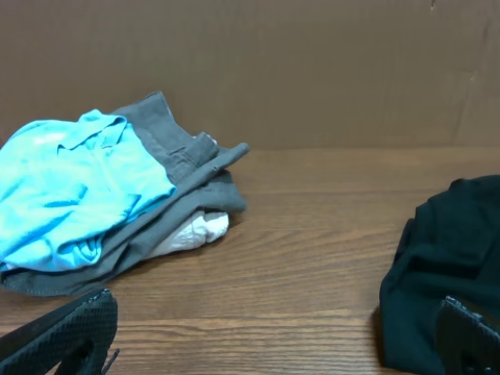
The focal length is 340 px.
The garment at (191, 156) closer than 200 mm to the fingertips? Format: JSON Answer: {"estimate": false}
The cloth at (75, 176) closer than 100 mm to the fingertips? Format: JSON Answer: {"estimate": false}
